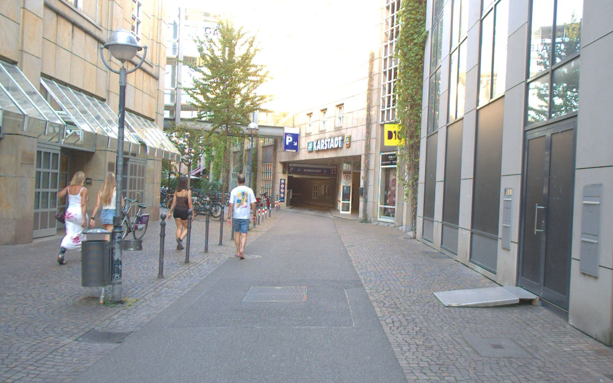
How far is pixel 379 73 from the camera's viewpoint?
93.0 ft

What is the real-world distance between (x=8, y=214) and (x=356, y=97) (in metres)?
20.6

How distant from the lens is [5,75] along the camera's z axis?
503 inches

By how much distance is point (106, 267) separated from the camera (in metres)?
7.94

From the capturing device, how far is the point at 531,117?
29.1 ft

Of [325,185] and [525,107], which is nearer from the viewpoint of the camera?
[525,107]

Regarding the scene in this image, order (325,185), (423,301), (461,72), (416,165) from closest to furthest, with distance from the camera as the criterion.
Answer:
1. (423,301)
2. (461,72)
3. (416,165)
4. (325,185)

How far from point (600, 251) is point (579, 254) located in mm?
564

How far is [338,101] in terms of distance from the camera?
32.9 metres

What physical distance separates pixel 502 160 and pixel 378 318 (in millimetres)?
4497

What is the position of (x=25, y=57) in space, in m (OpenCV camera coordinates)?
(-6.26, -2.84, 13.13)

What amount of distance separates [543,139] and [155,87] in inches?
704

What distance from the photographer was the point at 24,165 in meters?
13.4

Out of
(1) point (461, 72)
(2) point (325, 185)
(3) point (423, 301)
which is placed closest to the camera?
(3) point (423, 301)

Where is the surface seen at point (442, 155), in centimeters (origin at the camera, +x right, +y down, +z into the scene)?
(359, -90, 1540)

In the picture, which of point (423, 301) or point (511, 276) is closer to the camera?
point (423, 301)

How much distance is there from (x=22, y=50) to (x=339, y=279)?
875cm

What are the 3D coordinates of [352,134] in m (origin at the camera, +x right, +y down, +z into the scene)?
(2.42, -2.91, 31.05)

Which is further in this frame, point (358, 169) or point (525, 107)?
point (358, 169)

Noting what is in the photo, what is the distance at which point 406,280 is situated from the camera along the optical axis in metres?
10.0

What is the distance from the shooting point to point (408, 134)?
19.7 metres

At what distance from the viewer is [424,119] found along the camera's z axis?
1850 centimetres

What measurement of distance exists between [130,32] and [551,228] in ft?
20.3
